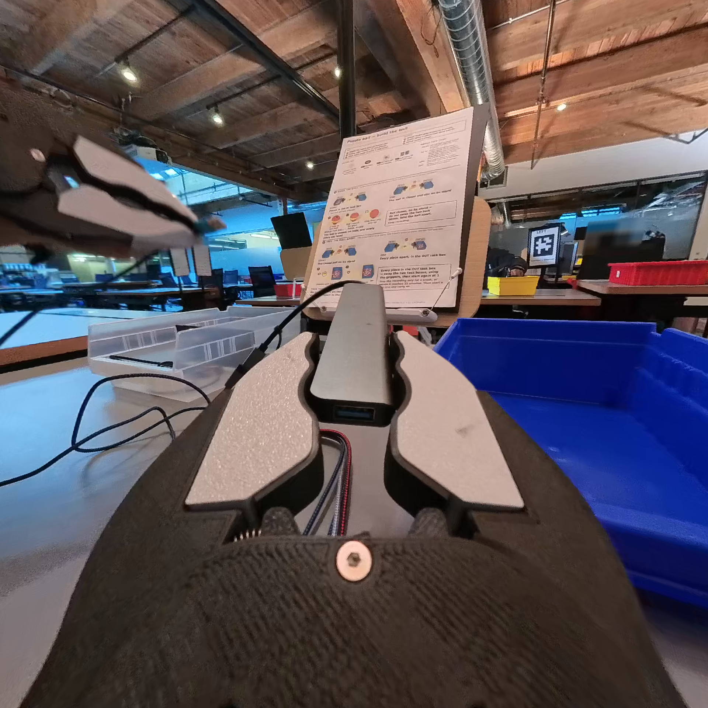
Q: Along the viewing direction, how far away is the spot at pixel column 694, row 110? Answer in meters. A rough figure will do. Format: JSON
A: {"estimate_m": 4.53}
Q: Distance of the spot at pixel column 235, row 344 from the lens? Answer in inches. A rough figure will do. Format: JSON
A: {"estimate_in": 18}
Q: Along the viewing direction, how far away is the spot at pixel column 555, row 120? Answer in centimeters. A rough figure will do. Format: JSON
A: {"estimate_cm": 498}
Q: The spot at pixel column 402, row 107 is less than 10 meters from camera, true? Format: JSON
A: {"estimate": true}
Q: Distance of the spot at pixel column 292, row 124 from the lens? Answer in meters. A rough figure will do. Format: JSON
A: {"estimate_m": 4.75}
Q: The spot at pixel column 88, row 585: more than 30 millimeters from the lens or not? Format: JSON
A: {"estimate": true}
